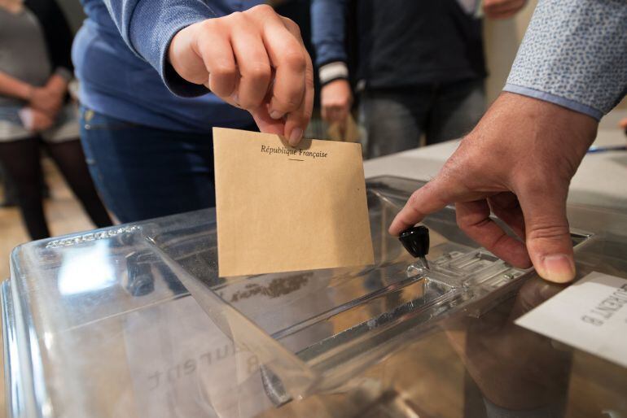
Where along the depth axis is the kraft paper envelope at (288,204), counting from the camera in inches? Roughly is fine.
Looks like 14 inches.
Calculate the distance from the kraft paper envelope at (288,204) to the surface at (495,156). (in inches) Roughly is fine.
Roughly 5 inches in a straight line.
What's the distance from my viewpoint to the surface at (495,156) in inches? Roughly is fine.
That's 13 inches.
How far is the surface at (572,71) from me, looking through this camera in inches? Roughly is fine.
Approximately 13 inches.
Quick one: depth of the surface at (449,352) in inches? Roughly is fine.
About 12 inches from the camera.
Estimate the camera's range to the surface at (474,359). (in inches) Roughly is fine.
Estimated at 12 inches.
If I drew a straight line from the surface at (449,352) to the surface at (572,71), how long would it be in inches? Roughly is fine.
Roughly 7 inches.
